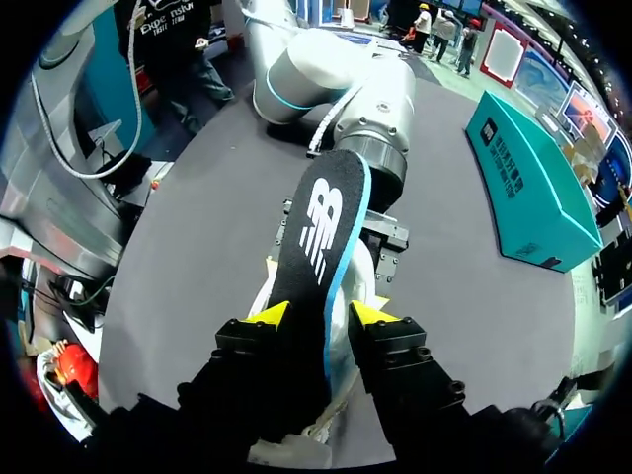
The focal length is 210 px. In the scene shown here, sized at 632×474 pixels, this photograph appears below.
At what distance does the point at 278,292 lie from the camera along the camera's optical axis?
13.0cm

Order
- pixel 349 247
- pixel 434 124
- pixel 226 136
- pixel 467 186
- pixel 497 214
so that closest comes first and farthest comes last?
pixel 349 247, pixel 497 214, pixel 467 186, pixel 226 136, pixel 434 124

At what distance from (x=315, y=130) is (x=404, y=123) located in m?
0.198

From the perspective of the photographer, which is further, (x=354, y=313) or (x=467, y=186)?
(x=467, y=186)

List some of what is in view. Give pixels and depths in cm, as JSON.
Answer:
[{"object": "insole", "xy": [316, 238], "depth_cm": 11.5}]

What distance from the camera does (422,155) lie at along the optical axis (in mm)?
346

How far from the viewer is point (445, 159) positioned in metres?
0.347

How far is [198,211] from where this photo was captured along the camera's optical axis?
0.274 m

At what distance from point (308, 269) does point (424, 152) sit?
355mm

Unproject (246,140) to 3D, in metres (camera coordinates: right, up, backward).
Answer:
(-0.138, 0.161, -0.349)

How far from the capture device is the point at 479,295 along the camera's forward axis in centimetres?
21.9

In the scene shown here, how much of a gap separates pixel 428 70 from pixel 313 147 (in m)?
4.466

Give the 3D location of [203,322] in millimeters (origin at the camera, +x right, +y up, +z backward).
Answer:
(-138, -112, -202)

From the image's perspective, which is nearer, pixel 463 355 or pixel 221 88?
pixel 463 355

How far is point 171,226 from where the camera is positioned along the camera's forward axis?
0.261 metres

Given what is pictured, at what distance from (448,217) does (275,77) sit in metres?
0.324

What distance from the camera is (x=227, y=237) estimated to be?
25.6cm

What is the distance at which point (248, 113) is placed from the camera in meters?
0.400
